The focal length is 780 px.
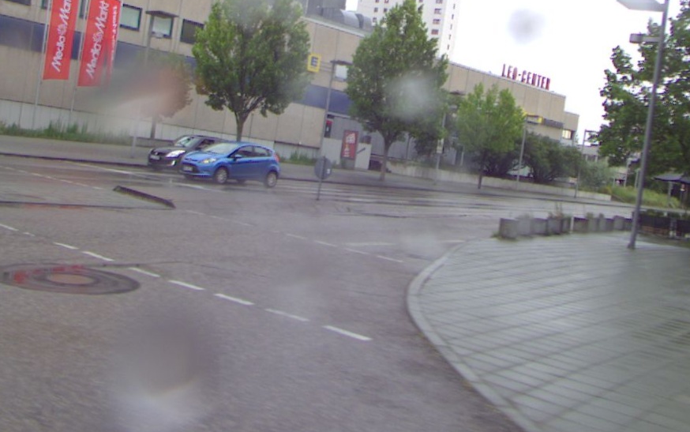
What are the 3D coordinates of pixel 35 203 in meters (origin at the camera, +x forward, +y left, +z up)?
(13.44, 5.39, 0.23)

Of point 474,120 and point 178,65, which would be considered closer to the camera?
point 178,65

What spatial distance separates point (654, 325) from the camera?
30.5 feet

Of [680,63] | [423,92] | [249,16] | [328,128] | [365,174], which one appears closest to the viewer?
[680,63]

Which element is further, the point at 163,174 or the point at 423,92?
the point at 423,92

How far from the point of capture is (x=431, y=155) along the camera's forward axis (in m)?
60.7

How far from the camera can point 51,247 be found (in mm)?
9228

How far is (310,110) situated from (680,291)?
49.7 m

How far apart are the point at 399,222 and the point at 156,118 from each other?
30.9 m

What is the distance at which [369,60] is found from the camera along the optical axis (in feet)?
152

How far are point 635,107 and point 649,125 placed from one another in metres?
0.71

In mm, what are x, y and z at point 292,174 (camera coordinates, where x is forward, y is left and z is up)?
(39830, 2722, 2109)

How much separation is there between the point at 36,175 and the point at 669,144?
20420mm

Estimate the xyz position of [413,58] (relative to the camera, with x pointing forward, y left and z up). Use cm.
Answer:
(4611, -407, 910)

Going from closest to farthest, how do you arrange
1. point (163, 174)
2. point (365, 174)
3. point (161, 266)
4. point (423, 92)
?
point (161, 266) → point (163, 174) → point (423, 92) → point (365, 174)

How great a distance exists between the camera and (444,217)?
24.9 metres

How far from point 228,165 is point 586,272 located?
15.1 metres

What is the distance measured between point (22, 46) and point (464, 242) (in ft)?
121

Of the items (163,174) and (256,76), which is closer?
(163,174)

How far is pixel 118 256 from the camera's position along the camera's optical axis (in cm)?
931

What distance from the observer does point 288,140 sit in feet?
196

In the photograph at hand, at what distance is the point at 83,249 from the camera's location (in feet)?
30.6

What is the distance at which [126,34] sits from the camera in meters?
49.5
